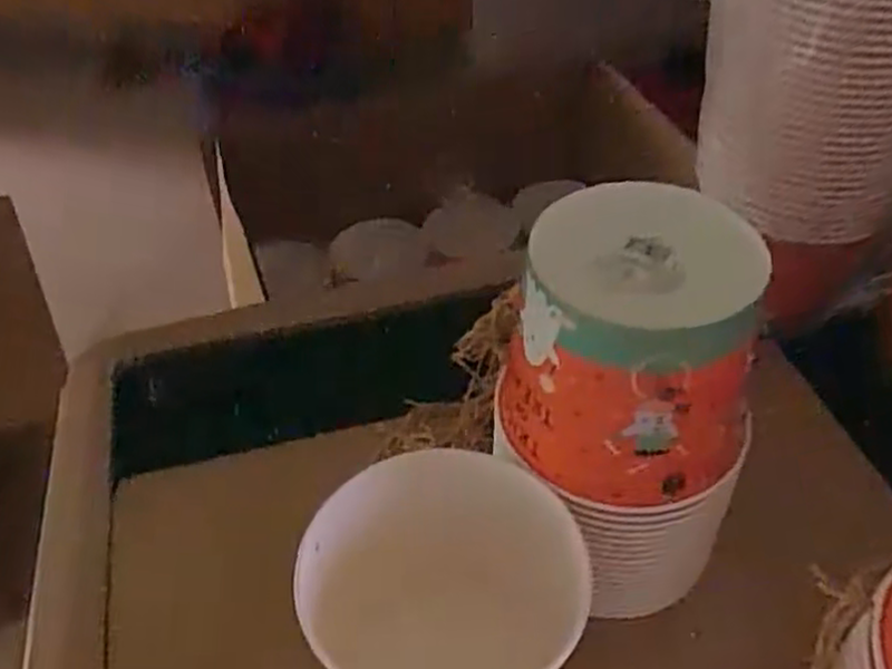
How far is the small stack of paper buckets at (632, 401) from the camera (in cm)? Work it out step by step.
Edge pixels: (652, 181), (599, 618)
Actual span ≈ 26.4 cm
Apparent span = sqrt((652 - 599)^2 + (618 - 181)^2) = 440 px
Focal length ≈ 830 px
Distance = focal length * actual span / apparent span = 830 * 26.4 / 440 = 49.8 cm
